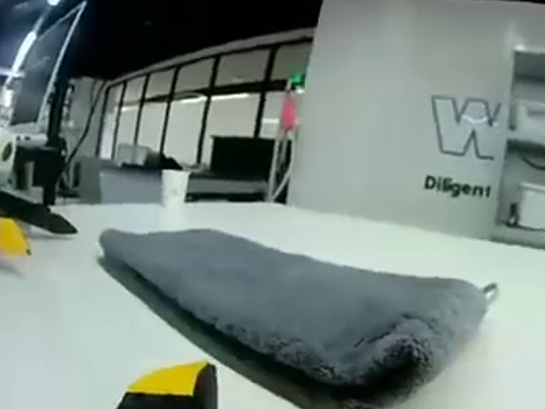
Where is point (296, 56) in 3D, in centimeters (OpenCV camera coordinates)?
(19.0, -171.1, 376.3)

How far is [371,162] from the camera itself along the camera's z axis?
8.588 feet

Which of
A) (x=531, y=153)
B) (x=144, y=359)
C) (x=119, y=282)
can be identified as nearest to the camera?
(x=144, y=359)

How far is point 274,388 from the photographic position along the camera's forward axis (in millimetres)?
168

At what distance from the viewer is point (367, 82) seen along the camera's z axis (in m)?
2.60

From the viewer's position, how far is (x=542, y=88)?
5.937 feet

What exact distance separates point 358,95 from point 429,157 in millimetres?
772

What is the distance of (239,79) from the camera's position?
169.78 inches

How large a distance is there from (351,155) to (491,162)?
1097 mm

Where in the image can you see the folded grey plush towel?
[301, 307]

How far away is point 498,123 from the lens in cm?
208.0

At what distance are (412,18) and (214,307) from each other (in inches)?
118.47

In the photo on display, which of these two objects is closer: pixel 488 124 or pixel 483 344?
pixel 483 344

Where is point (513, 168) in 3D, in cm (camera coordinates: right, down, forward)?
(166.6, -27.5, 199.7)

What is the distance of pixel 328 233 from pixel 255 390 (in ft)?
1.76

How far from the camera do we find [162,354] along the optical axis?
0.19 m

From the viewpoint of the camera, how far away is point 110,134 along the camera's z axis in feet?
20.96

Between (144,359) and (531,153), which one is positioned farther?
(531,153)
